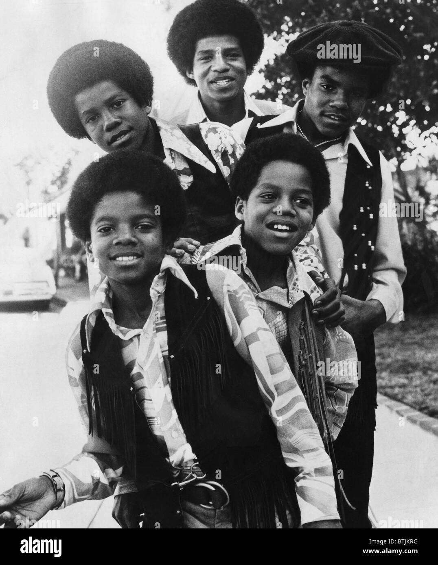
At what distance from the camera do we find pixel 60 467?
2889 millimetres

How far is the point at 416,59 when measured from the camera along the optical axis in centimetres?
302

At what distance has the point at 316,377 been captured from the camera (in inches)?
111

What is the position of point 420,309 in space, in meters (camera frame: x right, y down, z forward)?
(1.02, 0.14, 3.05)

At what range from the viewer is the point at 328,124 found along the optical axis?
9.52 feet

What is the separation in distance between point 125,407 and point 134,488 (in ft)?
1.29

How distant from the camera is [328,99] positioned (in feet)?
9.46

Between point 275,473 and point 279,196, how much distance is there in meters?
1.28

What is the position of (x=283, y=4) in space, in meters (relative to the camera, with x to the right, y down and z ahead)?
(0.32, -1.37, 2.96)

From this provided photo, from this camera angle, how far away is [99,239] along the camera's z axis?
273 centimetres

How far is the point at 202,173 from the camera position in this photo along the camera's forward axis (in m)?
2.84

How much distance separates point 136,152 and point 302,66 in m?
0.92

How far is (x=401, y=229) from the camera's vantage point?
3.01 meters

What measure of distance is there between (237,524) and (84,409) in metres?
0.90

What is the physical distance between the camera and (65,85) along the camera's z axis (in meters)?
2.80

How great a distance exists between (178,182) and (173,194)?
2.9 inches

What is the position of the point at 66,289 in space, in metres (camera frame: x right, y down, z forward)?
(-0.75, 0.04, 2.96)

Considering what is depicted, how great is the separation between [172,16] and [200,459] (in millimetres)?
2119
